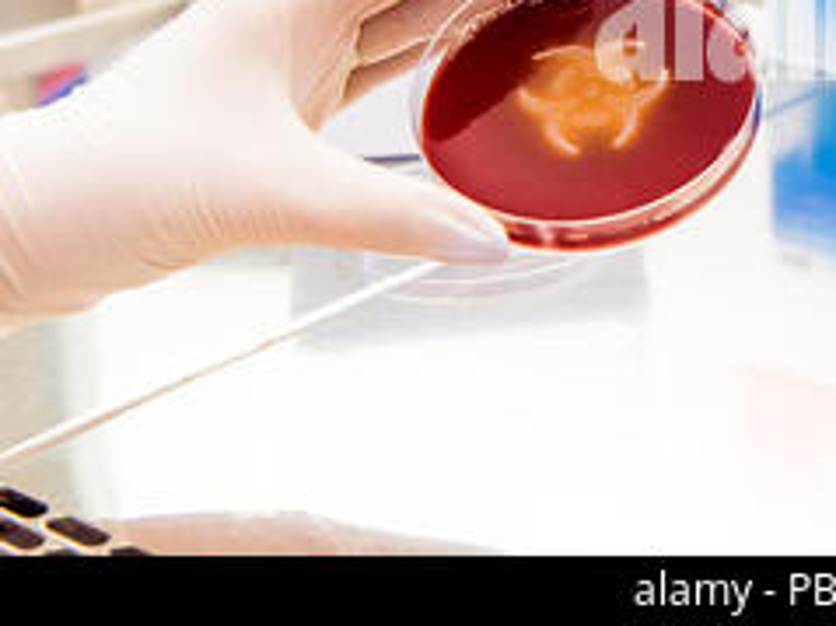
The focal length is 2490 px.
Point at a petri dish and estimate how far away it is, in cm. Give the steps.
Position in the image: (589, 103)
Opposite edges: (418, 131), (757, 75)
Size in the image = sqrt((757 - 418)^2 + (131 - 75)^2) = 344 px
Actual size ≈ 9.1 cm
Distance from the camera = focal length * actual size / size in the image = 2490 * 9.1 / 344 = 65.9 cm
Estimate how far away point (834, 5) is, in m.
0.93
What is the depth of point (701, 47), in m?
0.66
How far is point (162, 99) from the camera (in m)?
0.66
